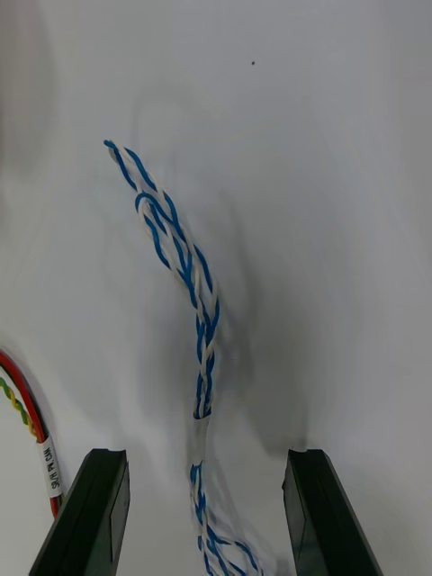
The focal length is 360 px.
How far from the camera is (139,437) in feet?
0.380

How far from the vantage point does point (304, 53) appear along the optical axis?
77mm

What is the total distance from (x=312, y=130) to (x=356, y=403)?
0.075m

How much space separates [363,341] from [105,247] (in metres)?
0.074

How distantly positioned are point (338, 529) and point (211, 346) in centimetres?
5.2

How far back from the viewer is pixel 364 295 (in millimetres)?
91

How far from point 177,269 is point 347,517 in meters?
0.071

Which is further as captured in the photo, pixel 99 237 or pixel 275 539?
pixel 275 539

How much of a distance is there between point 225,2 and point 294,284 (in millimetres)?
66

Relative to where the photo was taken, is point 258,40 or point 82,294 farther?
point 82,294

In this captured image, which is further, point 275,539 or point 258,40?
point 275,539

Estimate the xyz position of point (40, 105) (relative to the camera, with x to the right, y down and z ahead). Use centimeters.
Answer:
(-4.2, -4.6, 8.8)

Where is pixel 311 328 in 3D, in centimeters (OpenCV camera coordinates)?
(2.8, 1.1, 9.6)

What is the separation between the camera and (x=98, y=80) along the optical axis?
3.31 inches

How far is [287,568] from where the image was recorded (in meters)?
0.125

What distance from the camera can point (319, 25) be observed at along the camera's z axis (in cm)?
7.5

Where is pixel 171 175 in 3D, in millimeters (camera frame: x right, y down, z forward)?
(-9, -28, 89)

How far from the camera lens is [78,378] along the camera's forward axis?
0.112 metres

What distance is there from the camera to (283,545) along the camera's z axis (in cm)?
12.2

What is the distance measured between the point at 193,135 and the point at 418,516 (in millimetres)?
131

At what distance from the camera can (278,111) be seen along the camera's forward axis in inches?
3.19
